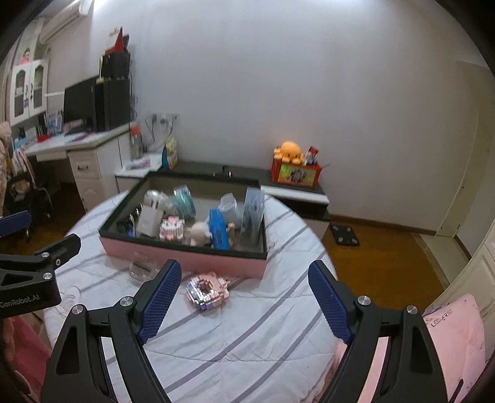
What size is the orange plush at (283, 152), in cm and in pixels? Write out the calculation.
Physical span ≈ 18.1 cm
Opposite edges: (273, 152), (301, 152)
Span in pixels = 301 − 273 = 28 px
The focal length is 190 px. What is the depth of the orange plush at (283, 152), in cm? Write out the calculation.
Distance = focal length × physical span ÷ span in pixels = 190 × 18.1 ÷ 28 = 122.8 cm
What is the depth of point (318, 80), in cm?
101.4
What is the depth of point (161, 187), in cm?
44.5
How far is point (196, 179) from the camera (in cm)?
44.2
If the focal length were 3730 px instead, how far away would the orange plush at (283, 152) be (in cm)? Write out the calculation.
Distance = focal length × physical span ÷ span in pixels = 3730 × 18.1 ÷ 28 = 2411.2 cm
